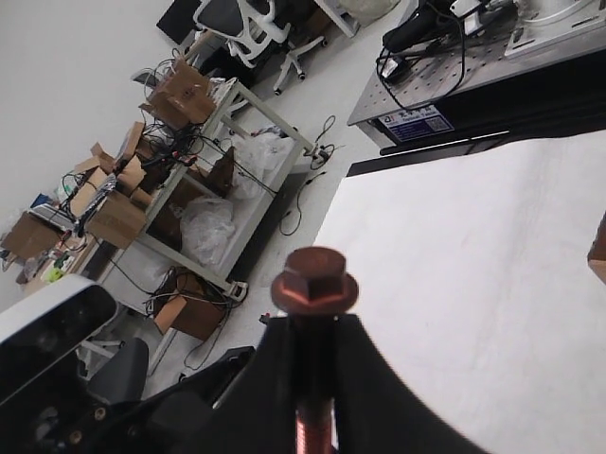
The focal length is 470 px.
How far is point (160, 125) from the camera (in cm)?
246.3
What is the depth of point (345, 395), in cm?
8.7
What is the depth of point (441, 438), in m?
0.07
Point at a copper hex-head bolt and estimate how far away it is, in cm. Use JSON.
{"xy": [314, 286], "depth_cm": 9.1}
